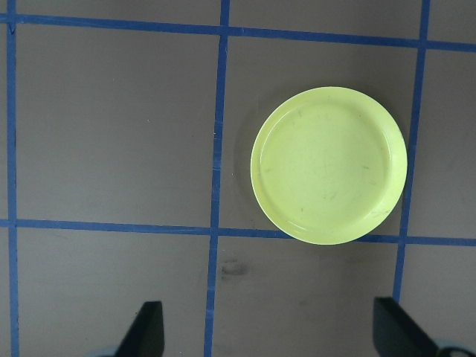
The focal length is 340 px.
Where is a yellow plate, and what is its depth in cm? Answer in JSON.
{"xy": [329, 152], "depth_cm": 41.6}
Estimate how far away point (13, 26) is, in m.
0.390
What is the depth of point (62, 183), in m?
0.413
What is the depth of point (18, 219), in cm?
41.7
